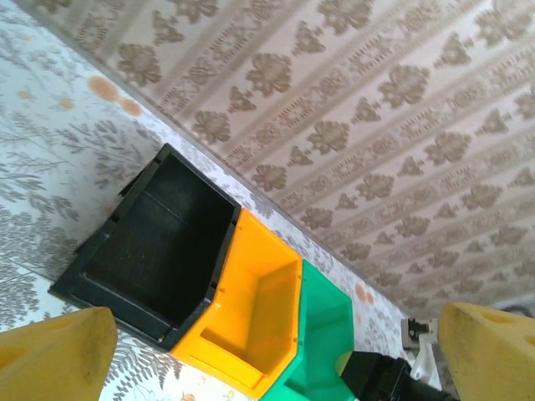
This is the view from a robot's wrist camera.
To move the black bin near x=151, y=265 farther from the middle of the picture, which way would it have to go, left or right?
left

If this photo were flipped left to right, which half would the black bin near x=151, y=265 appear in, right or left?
right

